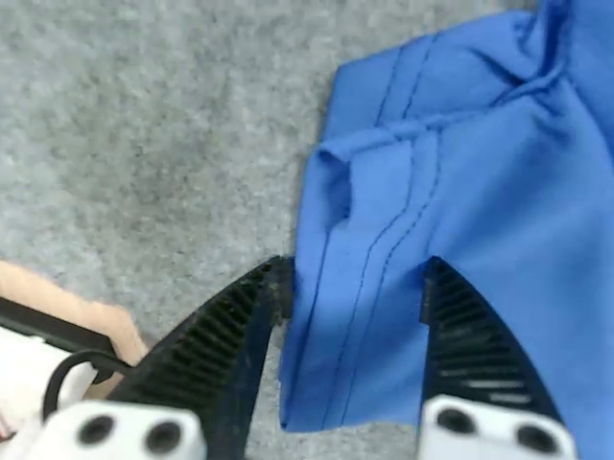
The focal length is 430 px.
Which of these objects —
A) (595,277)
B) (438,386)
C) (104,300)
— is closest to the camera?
(438,386)

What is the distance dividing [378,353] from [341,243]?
38 mm

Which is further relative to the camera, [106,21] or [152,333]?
[152,333]

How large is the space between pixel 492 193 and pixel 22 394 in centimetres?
15.0

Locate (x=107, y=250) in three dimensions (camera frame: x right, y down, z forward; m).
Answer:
(-0.055, 0.008, 0.124)

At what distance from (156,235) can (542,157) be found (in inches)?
3.84

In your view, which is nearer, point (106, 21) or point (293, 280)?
point (106, 21)

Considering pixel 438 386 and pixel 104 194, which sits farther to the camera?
pixel 104 194

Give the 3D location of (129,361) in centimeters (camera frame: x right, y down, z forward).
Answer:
(-6.0, 4.8, 15.2)

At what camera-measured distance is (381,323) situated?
123 mm

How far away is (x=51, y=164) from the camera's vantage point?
0.111 meters

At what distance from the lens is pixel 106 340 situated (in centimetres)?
14.6

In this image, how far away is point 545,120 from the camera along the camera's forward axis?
0.309ft

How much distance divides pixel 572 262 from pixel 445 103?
5.1 centimetres

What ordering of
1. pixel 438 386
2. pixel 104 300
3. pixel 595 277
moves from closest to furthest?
pixel 438 386, pixel 595 277, pixel 104 300

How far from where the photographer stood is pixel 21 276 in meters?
0.134

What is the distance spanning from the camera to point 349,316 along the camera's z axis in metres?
0.123

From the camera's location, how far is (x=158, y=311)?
0.135 m

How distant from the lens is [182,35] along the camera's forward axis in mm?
92

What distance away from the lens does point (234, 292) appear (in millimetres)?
111

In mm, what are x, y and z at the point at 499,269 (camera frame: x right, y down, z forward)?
(50, 12, 111)

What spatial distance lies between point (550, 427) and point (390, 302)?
53 millimetres

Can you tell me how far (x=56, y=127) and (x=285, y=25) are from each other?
0.200ft
